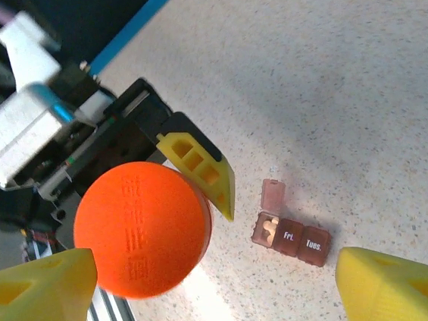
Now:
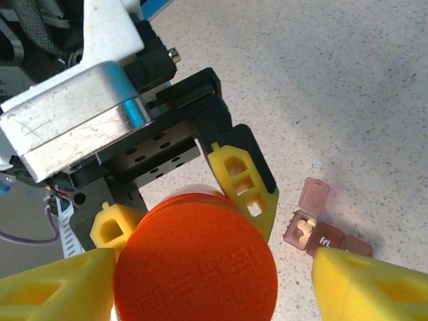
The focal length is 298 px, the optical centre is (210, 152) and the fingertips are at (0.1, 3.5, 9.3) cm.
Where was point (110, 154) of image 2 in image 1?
[77, 168]
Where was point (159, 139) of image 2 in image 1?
[115, 146]
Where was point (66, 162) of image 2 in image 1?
[18, 165]
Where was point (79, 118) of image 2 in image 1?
[19, 128]
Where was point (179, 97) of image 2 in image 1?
[122, 109]
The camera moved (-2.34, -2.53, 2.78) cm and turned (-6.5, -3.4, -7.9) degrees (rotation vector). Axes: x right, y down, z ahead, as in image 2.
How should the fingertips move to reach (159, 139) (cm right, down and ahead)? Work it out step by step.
Match in image 1: (115, 146)
Lens distortion: small
Without the rotation = (115, 146) rotated by (6.5, 3.4, 7.9) degrees = (137, 101)
Disparity in y = 101 - 139 = -38 px
Pixels from centre = 101 - 152 = -51 px
Depth = (focal length * move down - pixels from centre * move ahead) / disparity = (298 * (-2.53) - (-51) * 2.78) / (-38) = (-753.94 - (-141.78)) / (-38) = -612.16 / (-38) = 16.1 cm
Right of the camera = (x - centre x) * depth / focal length = (159 - 210) * 16.1 / 298 = -2.8 cm
Down from the camera = (y - centre y) * depth / focal length = (139 - 152) * 16.1 / 298 = -0.7 cm
From the fingertips = (right, down, depth) - fingertips = (-2.8, -0.7, 16.1) - (0.1, 3.5, 9.3) = (-2.9, -4.2, 6.8) cm
Would the fingertips close on that exact spot? no
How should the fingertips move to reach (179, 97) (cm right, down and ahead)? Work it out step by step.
Match in image 1: (122, 109)
Lens distortion: small
Without the rotation = (122, 109) rotated by (6.5, 3.4, 7.9) degrees = (148, 64)
Disparity in y = 64 - 97 = -33 px
Pixels from centre = 64 - 152 = -88 px
Depth = (focal length * move down - pixels from centre * move ahead) / disparity = (298 * (-2.53) - (-88) * 2.78) / (-33) = (-753.94 - (-244.64)) / (-33) = -509.3 / (-33) = 15.4 cm
Right of the camera = (x - centre x) * depth / focal length = (179 - 210) * 15.4 / 298 = -1.6 cm
Down from the camera = (y - centre y) * depth / focal length = (97 - 152) * 15.4 / 298 = -2.8 cm
From the fingertips = (right, down, depth) - fingertips = (-1.6, -2.8, 15.4) - (0.1, 3.5, 9.3) = (-1.7, -6.3, 6.1) cm
Would the fingertips close on that exact spot? no
